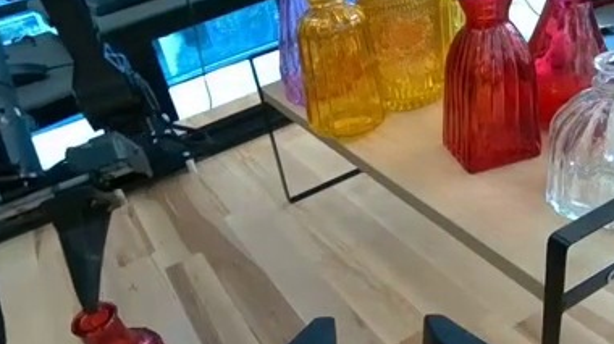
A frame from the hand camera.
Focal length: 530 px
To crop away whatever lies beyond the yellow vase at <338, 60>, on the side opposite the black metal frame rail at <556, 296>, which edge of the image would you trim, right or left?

Left

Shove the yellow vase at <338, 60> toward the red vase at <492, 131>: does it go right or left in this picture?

Right

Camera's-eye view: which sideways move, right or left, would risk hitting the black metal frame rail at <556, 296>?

Right

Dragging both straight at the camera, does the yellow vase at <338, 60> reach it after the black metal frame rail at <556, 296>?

Yes

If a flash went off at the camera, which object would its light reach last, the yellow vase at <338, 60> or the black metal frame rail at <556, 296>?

The yellow vase

